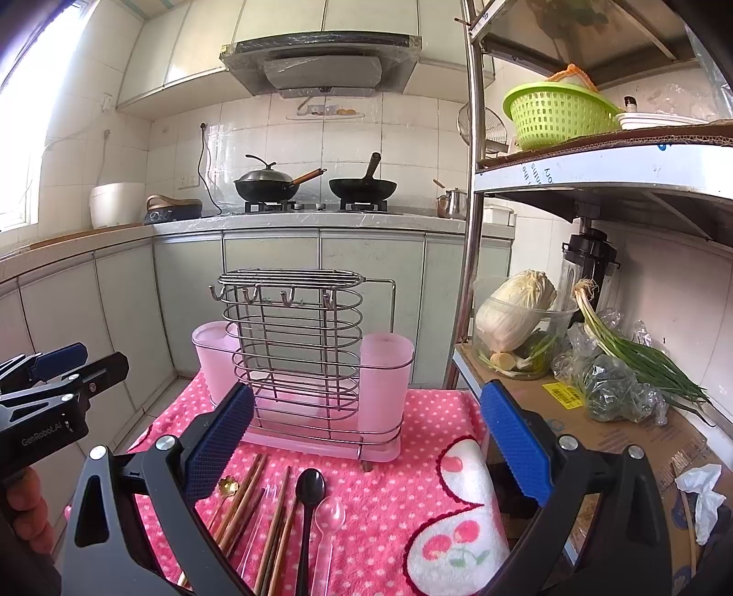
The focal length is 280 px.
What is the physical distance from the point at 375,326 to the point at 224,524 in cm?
96.9

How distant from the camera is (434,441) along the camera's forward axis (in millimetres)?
369

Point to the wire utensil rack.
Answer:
[293,349]

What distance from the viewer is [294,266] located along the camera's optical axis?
1056 mm

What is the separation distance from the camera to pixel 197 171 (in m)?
1.399

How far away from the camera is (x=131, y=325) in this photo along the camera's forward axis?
0.848 m

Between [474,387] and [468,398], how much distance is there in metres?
0.052

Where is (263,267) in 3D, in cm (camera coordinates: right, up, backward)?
(-40.7, 13.9, -104.8)

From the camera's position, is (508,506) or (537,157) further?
(537,157)

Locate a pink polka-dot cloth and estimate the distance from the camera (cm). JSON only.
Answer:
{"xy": [412, 413], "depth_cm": 43.0}

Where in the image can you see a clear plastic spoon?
(332, 509)

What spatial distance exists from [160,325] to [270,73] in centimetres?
138.9

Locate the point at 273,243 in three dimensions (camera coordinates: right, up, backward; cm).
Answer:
(-36.0, 22.6, -102.3)

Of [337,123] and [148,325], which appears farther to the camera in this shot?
[337,123]

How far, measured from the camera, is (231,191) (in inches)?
57.55

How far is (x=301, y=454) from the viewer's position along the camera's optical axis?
342mm

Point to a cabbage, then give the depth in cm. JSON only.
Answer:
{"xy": [513, 307], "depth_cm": 45.3}

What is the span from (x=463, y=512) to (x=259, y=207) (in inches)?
53.43

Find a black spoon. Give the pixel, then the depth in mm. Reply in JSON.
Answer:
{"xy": [309, 486], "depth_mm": 278}

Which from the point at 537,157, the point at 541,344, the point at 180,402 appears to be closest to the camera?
the point at 537,157

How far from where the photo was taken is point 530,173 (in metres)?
0.335

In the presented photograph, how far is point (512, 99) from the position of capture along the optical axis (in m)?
0.296
